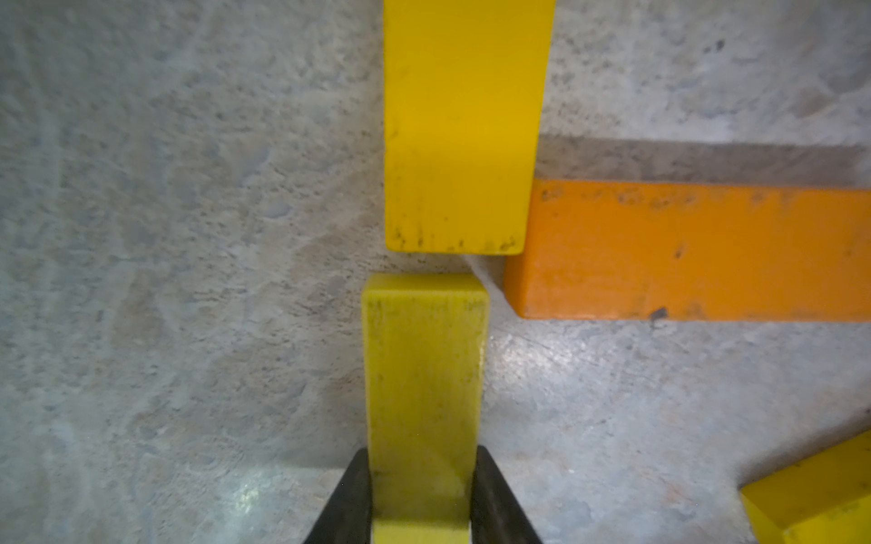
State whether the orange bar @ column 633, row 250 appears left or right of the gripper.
right
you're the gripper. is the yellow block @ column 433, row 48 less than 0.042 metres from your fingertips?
No
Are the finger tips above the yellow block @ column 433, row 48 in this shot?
No
